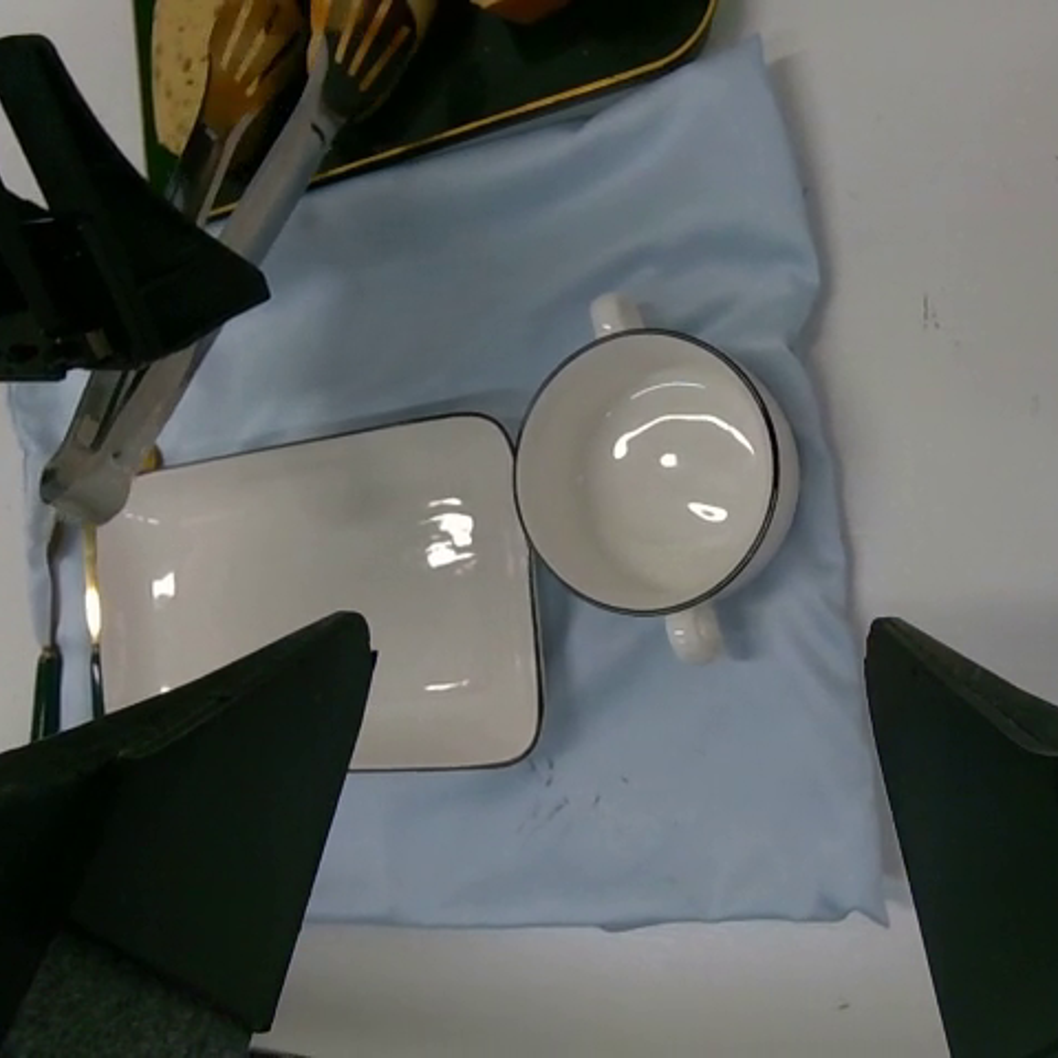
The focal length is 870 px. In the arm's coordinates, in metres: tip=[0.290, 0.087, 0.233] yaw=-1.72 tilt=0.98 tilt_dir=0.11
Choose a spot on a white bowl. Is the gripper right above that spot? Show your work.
White bowl: pixel (651, 470)
Where the gripper would land: (820, 600)
Error right in the picture ≈ -0.070 m
Error up in the picture ≈ 0.053 m
Picture right, in the arm's axes = (cos(yaw), sin(yaw)) = (cos(-1.72), sin(-1.72)) = (-0.149, -0.989)
Picture up, in the arm's axes = (-sin(yaw), cos(yaw)) = (0.989, -0.149)
Move = error right × picture right + error up × picture up = -0.070 × (-0.149, -0.989) + 0.053 × (0.989, -0.149) = (0.063, 0.061) m
New position = tip + move = (0.290, 0.087) + (0.063, 0.061) = (0.353, 0.148) m
Length of the move = √(0.063² + 0.061²) = 0.088 m
Lined up (within 0.02 m)? 0.088 ≥ 0.02, so no
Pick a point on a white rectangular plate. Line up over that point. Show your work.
White rectangular plate: pixel (298, 585)
Where the gripper would land: (820, 600)
Error right in the picture ≈ -0.250 m
Error up in the picture ≈ 0.003 m
Picture right, in the arm's axes = (cos(yaw), sin(yaw)) = (cos(-1.72), sin(-1.72)) = (-0.149, -0.989)
Picture up, in the arm's axes = (-sin(yaw), cos(yaw)) = (0.989, -0.149)
Move = error right × picture right + error up × picture up = -0.250 × (-0.149, -0.989) + 0.003 × (0.989, -0.149) = (0.040, 0.247) m
New position = tip + move = (0.290, 0.087) + (0.040, 0.247) = (0.330, 0.334) m
Length of the move = √(0.040² + 0.247²) = 0.250 m
Already lined up (within 0.02 m)? 0.250 ≥ 0.02, so no
